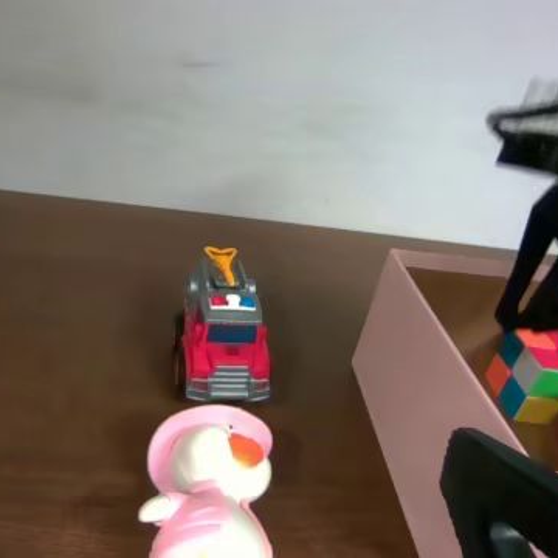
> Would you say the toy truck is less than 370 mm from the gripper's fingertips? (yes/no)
yes
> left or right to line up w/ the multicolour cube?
With the gripper as reference, the multicolour cube sits to the right.
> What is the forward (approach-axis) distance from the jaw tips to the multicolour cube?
The approach depth from the fingertips to the multicolour cube is about 208 mm.
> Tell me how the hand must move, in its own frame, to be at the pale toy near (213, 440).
In the end effector's frame, the offset from the fingertips to the pale toy near (213, 440) is 3 mm right, 111 mm down and 120 mm forward.
